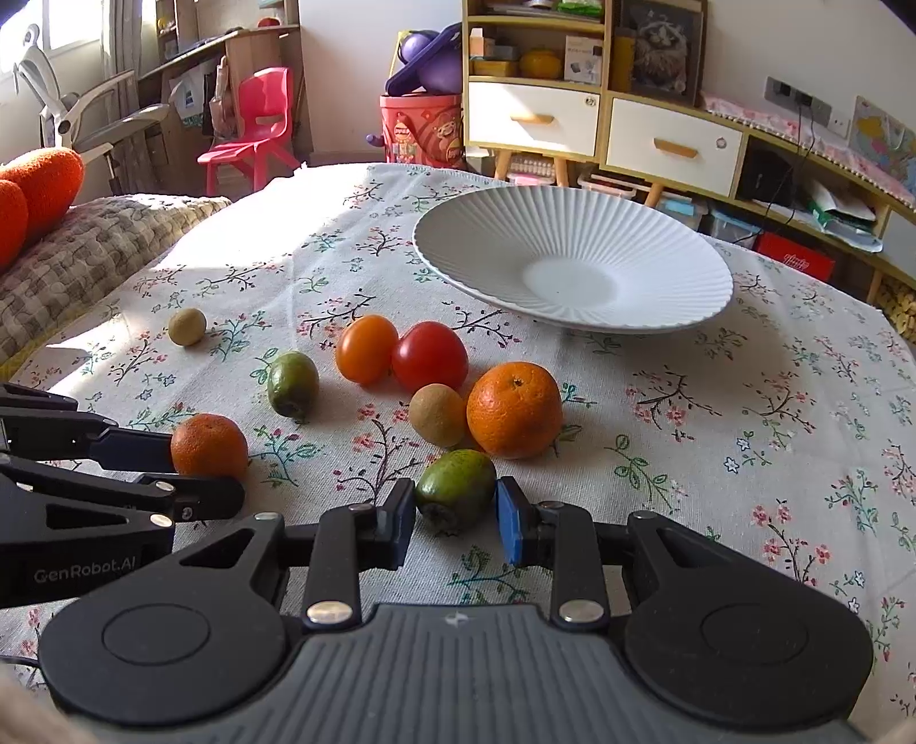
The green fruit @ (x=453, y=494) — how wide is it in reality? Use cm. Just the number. 3.2
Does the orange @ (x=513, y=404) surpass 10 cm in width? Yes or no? no
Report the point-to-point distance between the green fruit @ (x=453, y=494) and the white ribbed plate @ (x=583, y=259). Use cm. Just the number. 23.3
